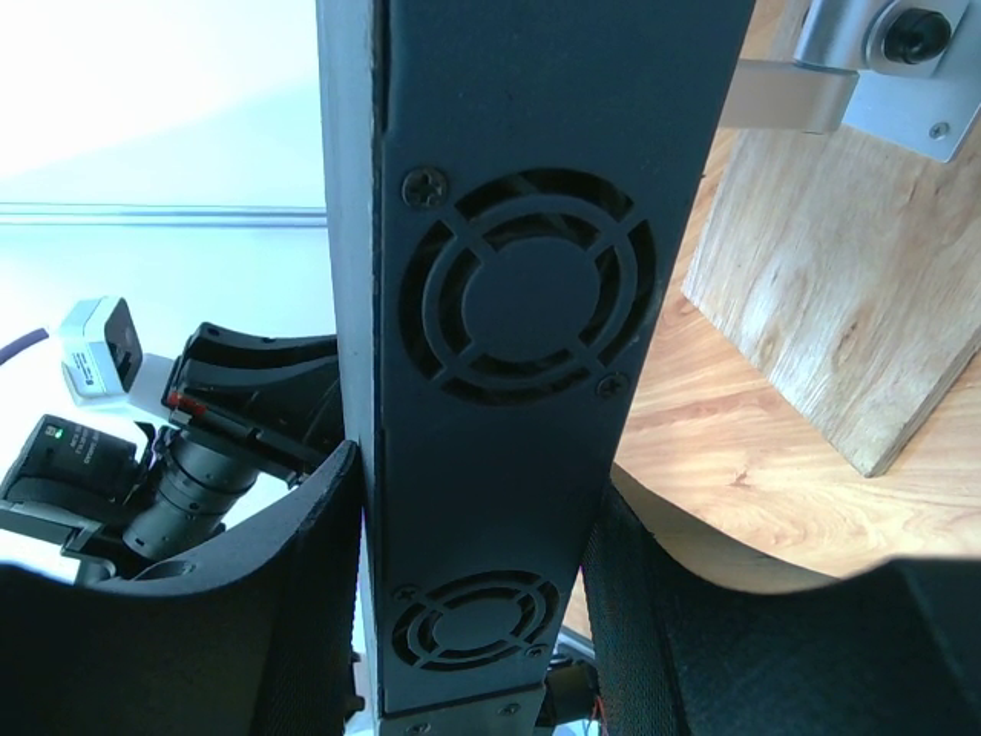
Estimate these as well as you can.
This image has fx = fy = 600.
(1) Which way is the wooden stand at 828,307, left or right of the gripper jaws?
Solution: I'm going with right.
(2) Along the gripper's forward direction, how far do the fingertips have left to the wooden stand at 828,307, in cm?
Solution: The wooden stand at 828,307: 19 cm.
